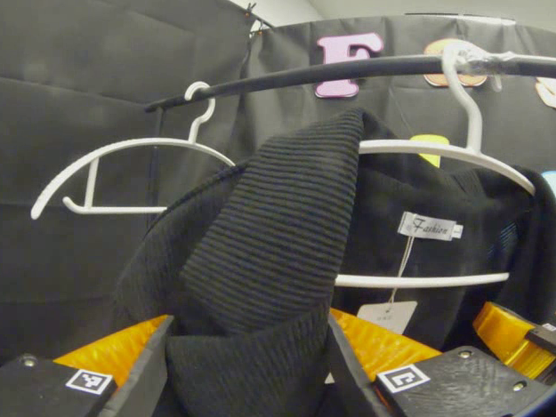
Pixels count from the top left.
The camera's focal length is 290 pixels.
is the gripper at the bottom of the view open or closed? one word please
open

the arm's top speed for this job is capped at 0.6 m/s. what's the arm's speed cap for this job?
the arm's speed is capped at 0.6 m/s.

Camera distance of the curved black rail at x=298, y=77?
24.0 cm

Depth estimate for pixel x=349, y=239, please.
16.9 cm

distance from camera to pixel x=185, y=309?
13.0 cm

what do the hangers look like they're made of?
they look like they're made of plastic.

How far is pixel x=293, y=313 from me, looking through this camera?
10.9 cm

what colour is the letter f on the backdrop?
pinkish purple

